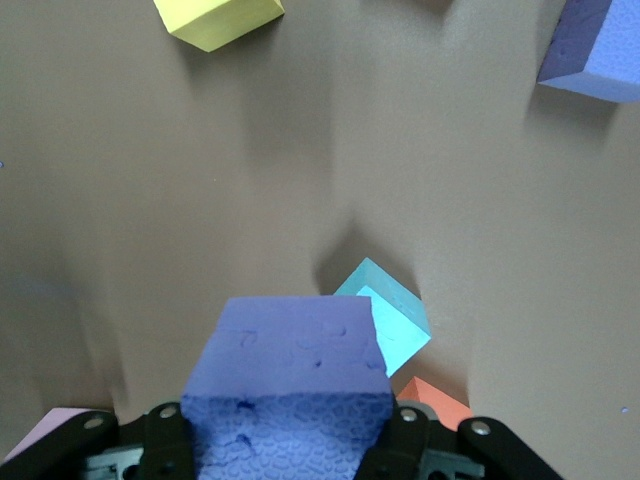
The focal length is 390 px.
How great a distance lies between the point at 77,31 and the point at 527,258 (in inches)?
15.33

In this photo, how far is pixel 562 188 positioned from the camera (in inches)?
11.33

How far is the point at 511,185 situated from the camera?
291 millimetres

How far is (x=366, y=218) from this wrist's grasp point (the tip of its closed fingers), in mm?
174

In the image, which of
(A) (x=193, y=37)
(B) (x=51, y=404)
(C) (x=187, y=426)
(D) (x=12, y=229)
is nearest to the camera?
(C) (x=187, y=426)

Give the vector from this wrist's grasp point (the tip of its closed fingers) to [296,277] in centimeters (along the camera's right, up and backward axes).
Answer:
(-1.2, 3.4, -16.8)

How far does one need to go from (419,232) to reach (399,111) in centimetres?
9.4

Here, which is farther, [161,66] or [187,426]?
[161,66]

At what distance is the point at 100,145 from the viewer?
1.036 feet

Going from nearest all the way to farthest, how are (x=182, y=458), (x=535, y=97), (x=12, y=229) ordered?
(x=182, y=458)
(x=535, y=97)
(x=12, y=229)

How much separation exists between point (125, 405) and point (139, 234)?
18.8 cm

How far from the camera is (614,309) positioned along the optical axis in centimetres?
31.1

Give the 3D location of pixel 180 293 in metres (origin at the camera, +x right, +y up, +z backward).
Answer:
(-0.129, -0.044, -0.348)

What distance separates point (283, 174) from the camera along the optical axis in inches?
12.09

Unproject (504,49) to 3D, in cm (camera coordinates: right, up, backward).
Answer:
(12.5, 13.4, -26.5)

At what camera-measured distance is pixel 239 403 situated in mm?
105

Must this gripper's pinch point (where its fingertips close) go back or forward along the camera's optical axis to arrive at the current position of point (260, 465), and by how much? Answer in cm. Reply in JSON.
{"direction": "back", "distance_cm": 5.5}

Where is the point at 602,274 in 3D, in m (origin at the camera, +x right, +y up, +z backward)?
(0.221, -0.024, -0.304)

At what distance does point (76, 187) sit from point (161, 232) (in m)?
0.081

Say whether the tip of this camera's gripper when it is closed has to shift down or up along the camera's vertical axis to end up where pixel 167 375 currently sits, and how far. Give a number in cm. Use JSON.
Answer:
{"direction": "down", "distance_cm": 6.6}

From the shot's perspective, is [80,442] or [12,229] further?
[12,229]

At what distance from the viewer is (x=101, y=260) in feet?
1.139

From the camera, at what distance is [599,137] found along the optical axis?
0.275 m

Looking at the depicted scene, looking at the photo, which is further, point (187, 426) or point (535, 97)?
point (535, 97)

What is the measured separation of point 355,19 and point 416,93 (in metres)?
0.067

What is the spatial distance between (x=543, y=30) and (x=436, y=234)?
157mm

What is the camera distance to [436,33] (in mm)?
267
